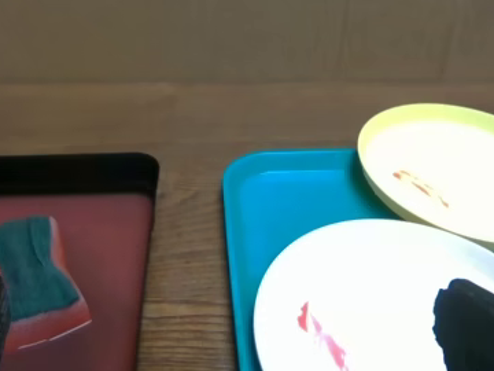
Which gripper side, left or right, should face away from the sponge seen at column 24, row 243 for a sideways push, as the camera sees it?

right

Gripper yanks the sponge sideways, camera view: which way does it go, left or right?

right

